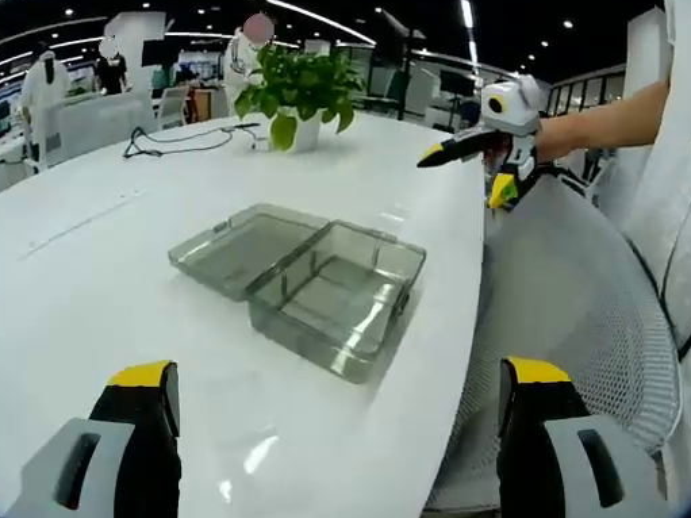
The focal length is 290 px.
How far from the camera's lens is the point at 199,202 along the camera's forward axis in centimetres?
43.2

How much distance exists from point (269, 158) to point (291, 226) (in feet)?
1.289

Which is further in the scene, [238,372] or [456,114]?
[456,114]

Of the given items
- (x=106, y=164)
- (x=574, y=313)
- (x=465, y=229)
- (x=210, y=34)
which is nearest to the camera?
(x=574, y=313)

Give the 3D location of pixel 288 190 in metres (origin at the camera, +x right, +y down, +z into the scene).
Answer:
(-0.106, -0.128, 0.514)

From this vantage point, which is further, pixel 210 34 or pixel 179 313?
pixel 210 34

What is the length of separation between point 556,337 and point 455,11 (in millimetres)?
5259

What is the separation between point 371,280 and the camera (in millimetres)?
325

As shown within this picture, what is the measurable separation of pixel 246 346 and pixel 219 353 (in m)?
0.025

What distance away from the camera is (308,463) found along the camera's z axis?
156 millimetres

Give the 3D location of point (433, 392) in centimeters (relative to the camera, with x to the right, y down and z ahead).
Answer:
(7.4, 11.3, 21.3)

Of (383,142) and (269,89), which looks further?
(383,142)

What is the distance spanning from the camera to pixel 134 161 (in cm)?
58.1

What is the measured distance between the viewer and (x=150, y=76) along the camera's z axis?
249.9cm

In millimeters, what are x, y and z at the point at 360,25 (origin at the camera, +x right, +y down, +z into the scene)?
(325, -4362, 4018)

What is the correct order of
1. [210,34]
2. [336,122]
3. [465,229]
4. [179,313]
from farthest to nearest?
1. [210,34]
2. [336,122]
3. [465,229]
4. [179,313]

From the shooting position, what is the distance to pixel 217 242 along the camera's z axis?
0.303 meters

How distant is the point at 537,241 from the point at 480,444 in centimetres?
26.1

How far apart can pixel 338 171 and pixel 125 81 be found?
3.882 metres

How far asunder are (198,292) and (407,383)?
22.2 centimetres

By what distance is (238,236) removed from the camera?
32.2cm

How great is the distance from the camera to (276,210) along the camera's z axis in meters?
0.374

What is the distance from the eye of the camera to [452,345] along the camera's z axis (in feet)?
0.848
